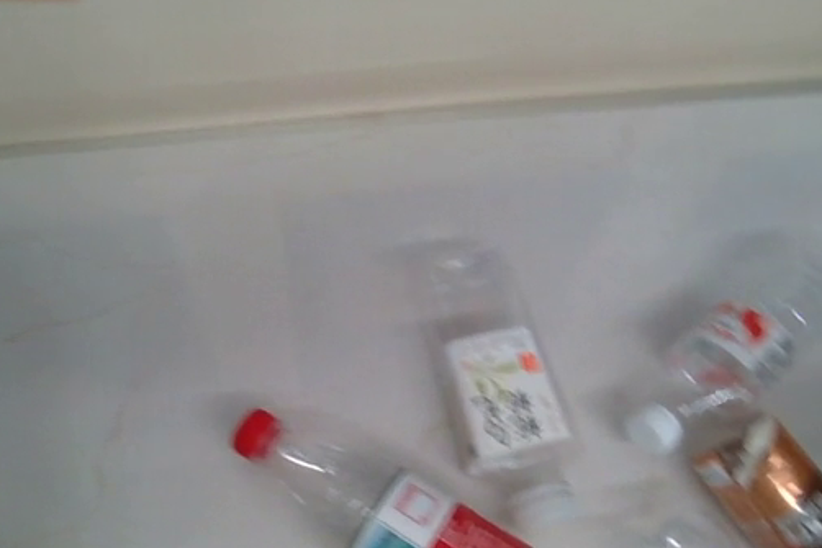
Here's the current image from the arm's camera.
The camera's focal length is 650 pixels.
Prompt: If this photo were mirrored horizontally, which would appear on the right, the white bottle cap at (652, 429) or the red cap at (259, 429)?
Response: The red cap

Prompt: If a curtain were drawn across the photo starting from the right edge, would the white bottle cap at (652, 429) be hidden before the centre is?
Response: Yes

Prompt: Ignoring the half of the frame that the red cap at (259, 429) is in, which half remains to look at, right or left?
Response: Right

